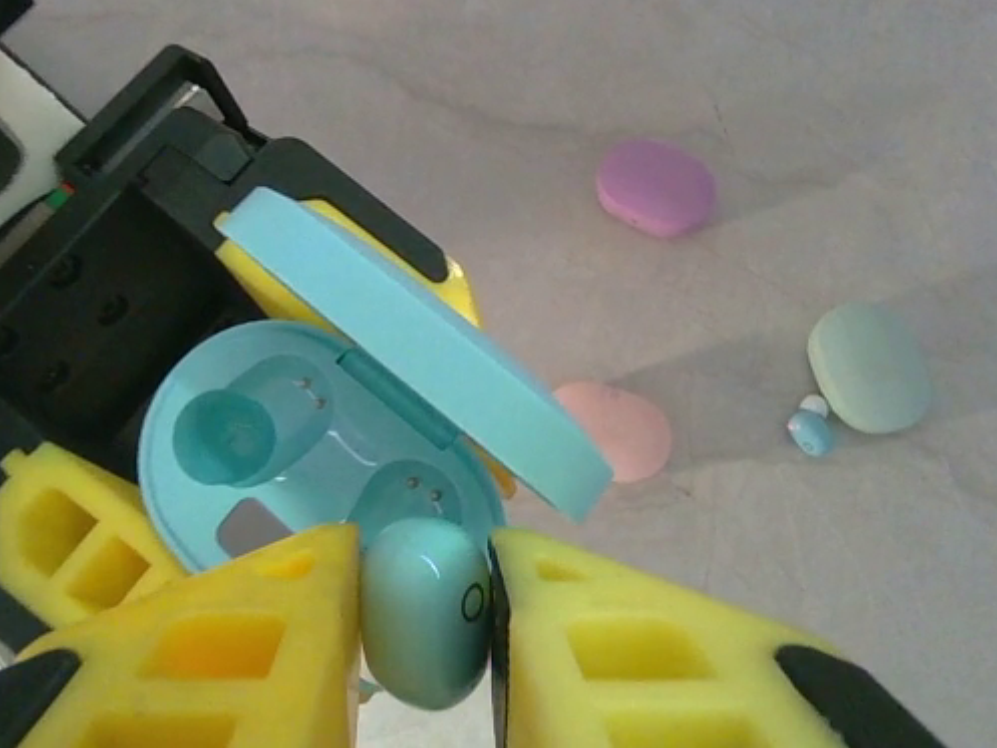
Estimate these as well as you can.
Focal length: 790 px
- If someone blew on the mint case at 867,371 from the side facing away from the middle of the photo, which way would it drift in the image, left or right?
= left
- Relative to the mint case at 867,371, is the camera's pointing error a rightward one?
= no
